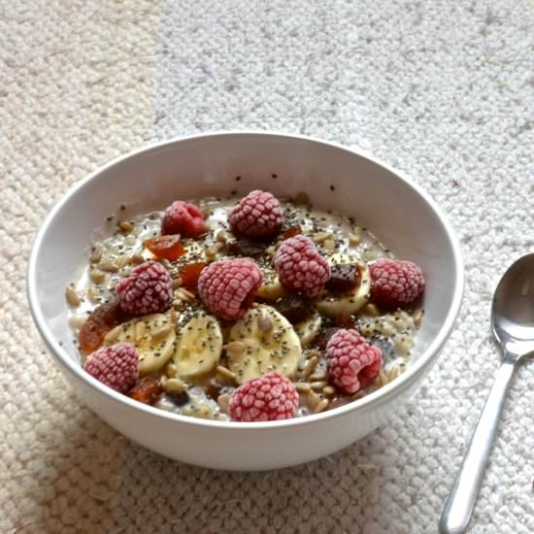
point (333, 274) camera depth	44.2 cm
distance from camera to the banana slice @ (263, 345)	42.0 cm
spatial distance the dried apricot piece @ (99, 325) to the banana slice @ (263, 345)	5.9 cm
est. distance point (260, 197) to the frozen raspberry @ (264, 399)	10.2 cm
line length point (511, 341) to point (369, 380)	7.4 cm
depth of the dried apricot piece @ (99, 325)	43.3 cm
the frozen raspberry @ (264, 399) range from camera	38.7 cm
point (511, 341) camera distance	46.2 cm
